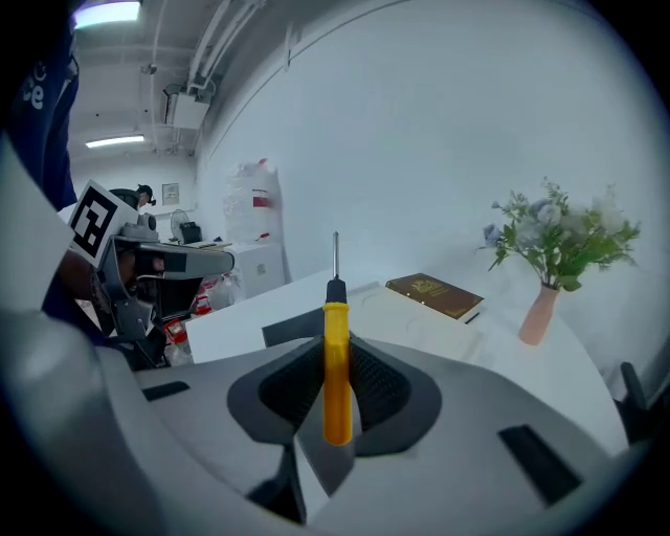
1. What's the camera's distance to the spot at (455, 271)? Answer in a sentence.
The spot at (455, 271) appears at a camera distance of 0.435 m.
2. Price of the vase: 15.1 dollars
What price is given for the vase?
15.1 dollars
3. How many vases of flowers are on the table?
Just one
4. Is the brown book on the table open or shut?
The brown book is shut.
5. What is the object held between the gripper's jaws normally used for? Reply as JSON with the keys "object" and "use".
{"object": "screwdriver", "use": "turning screws"}
